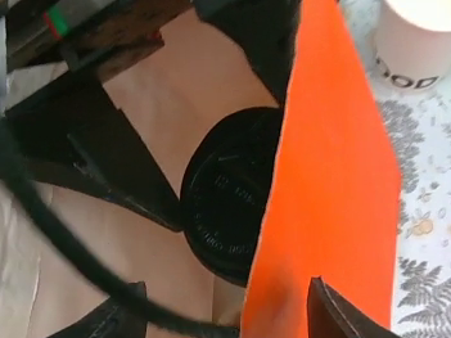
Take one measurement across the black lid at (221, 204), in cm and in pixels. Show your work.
True span ~ 7.9 cm
Edges: (206, 268), (244, 109)
Span in pixels = sqrt((244 - 206)**2 + (268 - 109)**2) = 163 px
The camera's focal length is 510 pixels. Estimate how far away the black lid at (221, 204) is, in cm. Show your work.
Depth = focal length * true span / span in pixels = 510 * 7.9 / 163 = 24.7 cm
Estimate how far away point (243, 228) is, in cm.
22.8
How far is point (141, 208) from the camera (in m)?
0.223
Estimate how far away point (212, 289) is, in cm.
38.6
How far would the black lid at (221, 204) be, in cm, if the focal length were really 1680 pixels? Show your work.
Depth = focal length * true span / span in pixels = 1680 * 7.9 / 163 = 81.4 cm
